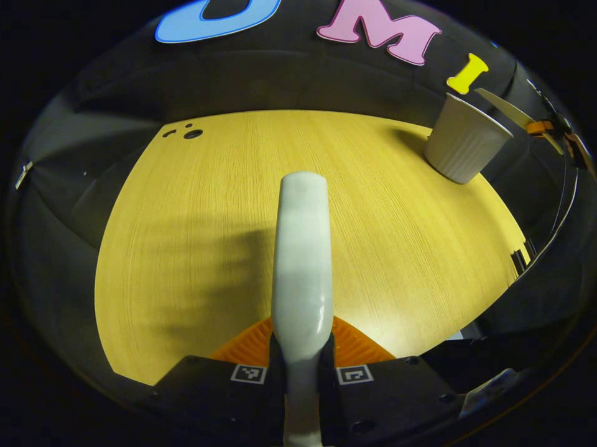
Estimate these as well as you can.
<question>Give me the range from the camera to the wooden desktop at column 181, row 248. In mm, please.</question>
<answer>about 248 mm</answer>
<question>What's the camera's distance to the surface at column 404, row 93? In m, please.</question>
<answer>about 0.479 m</answer>
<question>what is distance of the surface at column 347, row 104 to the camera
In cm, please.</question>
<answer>about 54.8 cm</answer>
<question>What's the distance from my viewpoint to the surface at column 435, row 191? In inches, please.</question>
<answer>about 14.9 in</answer>
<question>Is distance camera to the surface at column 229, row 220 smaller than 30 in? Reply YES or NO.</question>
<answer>YES</answer>
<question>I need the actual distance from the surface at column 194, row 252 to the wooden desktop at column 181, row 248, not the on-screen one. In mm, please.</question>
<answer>about 23 mm</answer>
